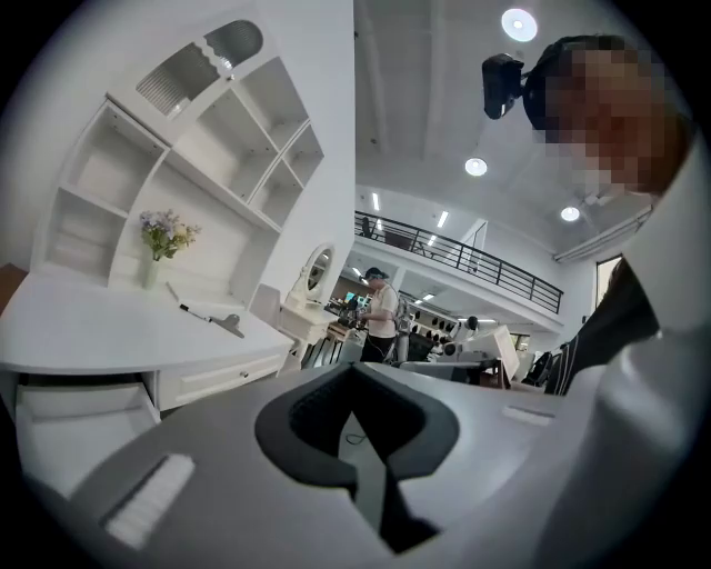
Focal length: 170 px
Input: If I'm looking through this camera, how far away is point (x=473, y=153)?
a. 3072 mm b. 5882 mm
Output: a
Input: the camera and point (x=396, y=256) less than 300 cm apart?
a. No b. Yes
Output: a
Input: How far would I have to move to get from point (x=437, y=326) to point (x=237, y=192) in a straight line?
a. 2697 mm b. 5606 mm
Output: b
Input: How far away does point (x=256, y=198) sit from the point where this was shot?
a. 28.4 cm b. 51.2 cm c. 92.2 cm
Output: c
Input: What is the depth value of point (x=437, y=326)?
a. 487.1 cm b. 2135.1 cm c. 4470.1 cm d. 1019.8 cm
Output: a
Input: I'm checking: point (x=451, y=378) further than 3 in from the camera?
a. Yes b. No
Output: a
